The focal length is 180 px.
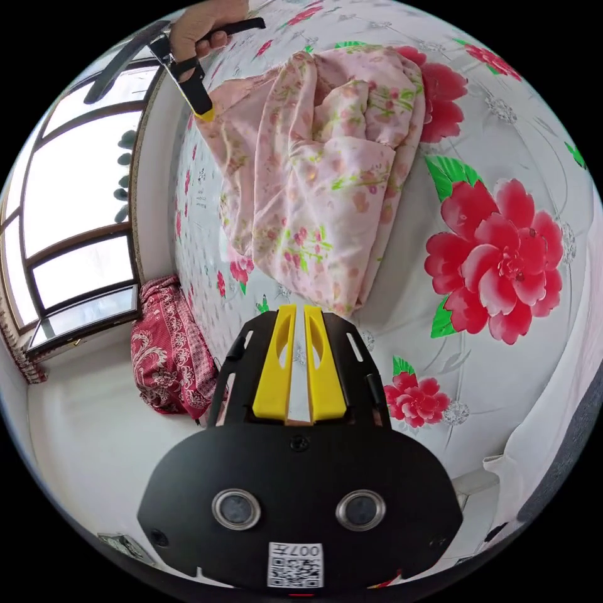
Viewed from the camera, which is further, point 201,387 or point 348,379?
point 201,387

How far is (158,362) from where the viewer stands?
86.6 cm

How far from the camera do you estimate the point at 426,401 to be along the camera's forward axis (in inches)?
6.09

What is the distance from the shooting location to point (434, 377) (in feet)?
0.47

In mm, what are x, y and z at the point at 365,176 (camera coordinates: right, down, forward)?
(43, -92, 100)

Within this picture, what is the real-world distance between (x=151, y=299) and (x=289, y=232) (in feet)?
5.30

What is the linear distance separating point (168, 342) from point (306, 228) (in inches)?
51.51

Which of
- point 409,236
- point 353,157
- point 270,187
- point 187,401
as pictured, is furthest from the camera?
point 187,401

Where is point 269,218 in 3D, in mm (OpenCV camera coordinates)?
(-45, -109, 201)

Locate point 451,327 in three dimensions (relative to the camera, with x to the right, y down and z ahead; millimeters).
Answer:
(131, 18, 124)

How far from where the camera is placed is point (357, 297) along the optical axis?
0.550 feet

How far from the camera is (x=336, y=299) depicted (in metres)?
0.17

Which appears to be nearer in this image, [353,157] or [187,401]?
[353,157]

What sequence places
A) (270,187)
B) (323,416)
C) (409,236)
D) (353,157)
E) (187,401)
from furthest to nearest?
1. (187,401)
2. (270,187)
3. (409,236)
4. (353,157)
5. (323,416)

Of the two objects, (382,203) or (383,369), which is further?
(383,369)

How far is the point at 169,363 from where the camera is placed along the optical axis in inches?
35.44

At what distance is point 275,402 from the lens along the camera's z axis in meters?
0.06

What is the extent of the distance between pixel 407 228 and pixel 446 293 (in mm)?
66

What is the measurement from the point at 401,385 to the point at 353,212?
7.38 inches

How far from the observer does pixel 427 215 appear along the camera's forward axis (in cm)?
11.4

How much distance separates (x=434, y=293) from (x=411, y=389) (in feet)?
0.37

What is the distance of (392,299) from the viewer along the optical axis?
16.1 centimetres

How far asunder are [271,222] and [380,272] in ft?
0.46
